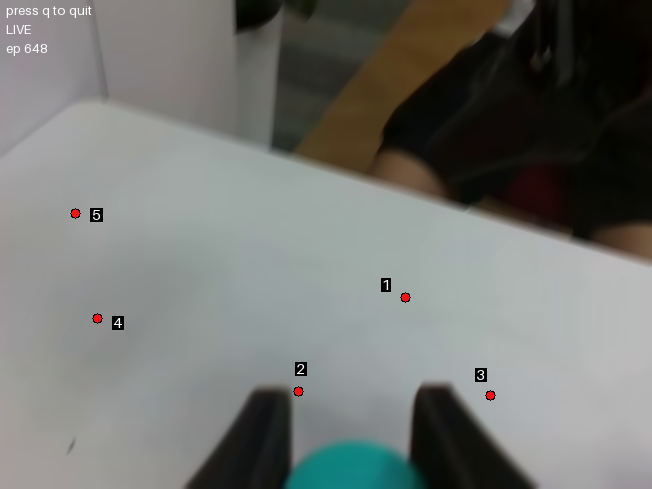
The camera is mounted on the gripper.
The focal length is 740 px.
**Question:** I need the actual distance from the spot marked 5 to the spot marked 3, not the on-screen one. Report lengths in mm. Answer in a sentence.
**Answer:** That's roughly 262 millimetres.

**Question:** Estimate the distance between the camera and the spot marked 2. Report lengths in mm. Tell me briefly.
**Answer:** About 369 millimetres from the camera.

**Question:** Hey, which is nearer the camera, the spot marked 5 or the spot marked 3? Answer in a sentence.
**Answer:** The spot marked 3 sits closer.

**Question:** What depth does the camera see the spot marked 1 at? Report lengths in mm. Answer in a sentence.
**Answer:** It's about 430 millimetres away.

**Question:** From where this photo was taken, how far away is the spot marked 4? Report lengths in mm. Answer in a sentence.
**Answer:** It's roughly 389 millimetres from the lens.

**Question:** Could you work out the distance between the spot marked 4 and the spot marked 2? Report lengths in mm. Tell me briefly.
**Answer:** Around 113 millimetres.

